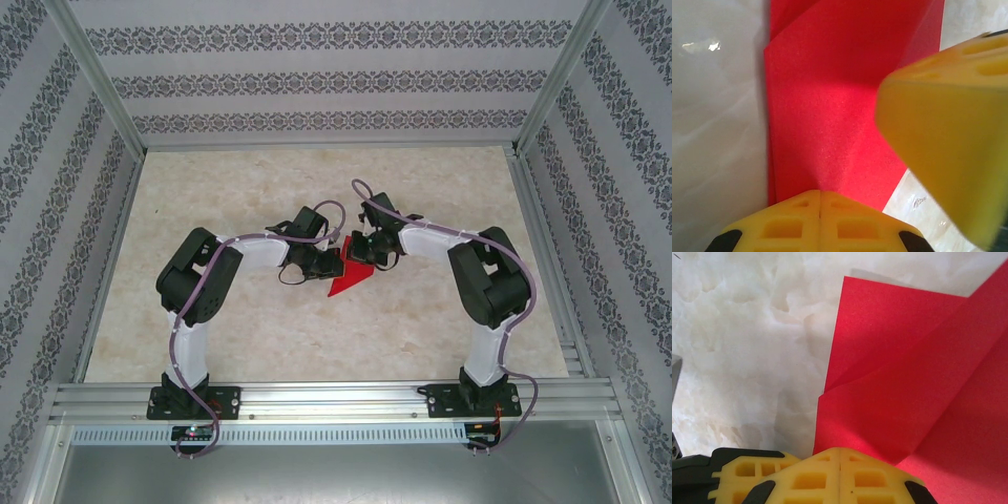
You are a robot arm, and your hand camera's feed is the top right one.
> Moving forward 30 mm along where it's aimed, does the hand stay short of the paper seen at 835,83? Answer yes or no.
no
